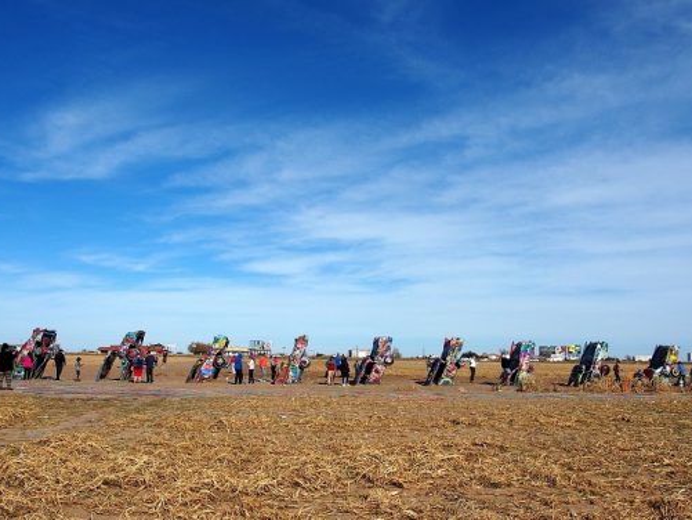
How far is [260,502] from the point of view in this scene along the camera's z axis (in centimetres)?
982

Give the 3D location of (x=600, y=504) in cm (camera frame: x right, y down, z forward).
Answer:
(404, 389, 984)

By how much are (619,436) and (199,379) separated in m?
33.6

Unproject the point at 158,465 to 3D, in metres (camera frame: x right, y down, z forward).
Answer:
(-3.52, 3.87, 11.98)

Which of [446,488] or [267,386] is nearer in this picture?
[446,488]

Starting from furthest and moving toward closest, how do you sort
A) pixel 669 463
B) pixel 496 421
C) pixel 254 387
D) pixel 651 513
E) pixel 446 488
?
pixel 254 387 → pixel 496 421 → pixel 669 463 → pixel 446 488 → pixel 651 513

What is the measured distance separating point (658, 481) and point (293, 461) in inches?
272

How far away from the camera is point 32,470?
1133cm

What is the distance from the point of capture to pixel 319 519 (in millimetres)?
9076

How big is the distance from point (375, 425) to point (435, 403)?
9.63 metres

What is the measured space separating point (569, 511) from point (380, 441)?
6.63 metres

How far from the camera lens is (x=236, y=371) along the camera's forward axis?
4190 cm

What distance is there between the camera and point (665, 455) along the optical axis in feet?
45.1

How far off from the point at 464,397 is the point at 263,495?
2304 cm

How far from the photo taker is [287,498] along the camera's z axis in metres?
10.2

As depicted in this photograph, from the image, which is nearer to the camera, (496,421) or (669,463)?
(669,463)

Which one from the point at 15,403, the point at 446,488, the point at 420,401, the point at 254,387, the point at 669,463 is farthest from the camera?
the point at 254,387

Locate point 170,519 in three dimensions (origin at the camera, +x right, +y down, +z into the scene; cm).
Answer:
(-249, 369, 905)

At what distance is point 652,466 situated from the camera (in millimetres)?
12596

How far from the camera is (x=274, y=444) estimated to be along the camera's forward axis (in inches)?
592

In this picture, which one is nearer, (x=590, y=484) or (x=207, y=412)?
(x=590, y=484)

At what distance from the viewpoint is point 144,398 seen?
2919 centimetres

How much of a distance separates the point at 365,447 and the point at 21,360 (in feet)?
124
